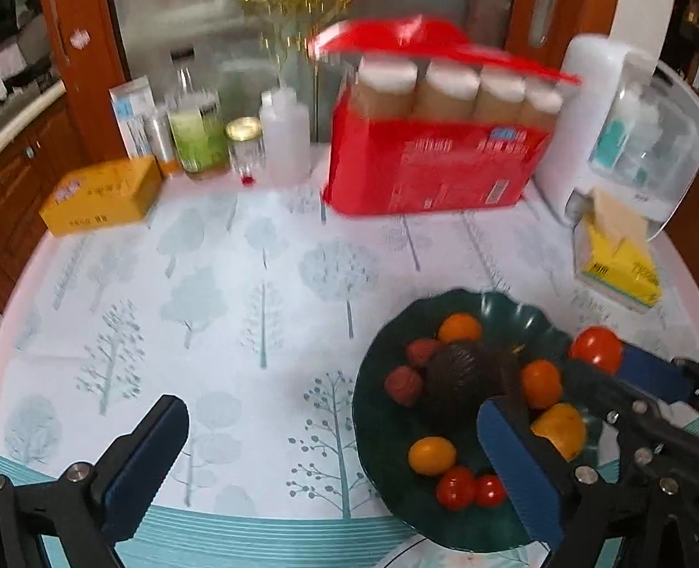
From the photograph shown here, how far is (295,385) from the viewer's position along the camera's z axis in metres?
0.283

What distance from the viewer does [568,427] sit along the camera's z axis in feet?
0.712

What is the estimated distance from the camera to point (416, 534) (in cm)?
21.1

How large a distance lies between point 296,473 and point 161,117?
1.493 feet

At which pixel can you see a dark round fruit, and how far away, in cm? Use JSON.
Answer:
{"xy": [466, 375], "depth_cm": 23.4}

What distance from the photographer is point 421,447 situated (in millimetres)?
229

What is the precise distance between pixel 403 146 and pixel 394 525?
0.335 meters

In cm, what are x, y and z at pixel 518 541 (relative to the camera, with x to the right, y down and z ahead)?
(13.2, 19.1, 18.4)

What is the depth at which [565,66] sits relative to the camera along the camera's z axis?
34.4cm

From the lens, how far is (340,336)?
315mm

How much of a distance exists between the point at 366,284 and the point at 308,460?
0.182m

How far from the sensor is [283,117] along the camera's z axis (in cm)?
37.9

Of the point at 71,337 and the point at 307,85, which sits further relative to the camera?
the point at 307,85

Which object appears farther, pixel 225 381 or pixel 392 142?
pixel 392 142

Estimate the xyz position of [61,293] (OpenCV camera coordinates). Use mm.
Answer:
(-354, 7, 319)

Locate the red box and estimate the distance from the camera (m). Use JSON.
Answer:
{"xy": [433, 168], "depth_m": 0.353}

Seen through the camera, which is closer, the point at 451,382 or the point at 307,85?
the point at 451,382

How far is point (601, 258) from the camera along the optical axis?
1.130 feet

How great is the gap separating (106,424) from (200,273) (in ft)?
0.616
